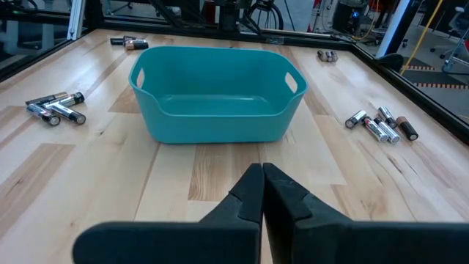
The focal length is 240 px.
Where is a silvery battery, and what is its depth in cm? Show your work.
Pixel: (375, 129)
Edges: (364, 117), (385, 140)
Apparent span = √((385 - 364)² + (140 - 117)²) = 31 px
Real span ≈ 4.7 cm
Depth = focal length × real span / apparent span = 240 × 4.7 / 31 = 36.4 cm
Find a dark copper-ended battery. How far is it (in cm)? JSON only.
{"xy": [411, 134], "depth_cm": 34.8}
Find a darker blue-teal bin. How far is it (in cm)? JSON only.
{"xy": [217, 97], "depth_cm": 39.1}
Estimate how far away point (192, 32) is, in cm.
65.6
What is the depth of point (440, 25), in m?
3.45
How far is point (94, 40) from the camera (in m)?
0.56
